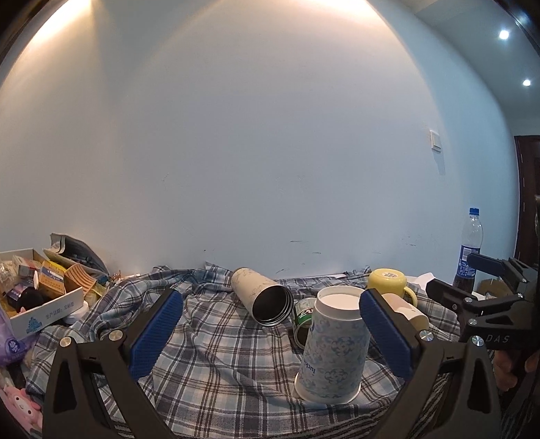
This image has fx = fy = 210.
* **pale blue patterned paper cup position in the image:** (332, 347)
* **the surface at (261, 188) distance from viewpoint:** 0.566 m
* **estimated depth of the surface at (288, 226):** 0.594 m
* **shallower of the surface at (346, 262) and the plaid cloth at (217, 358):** the plaid cloth at (217, 358)
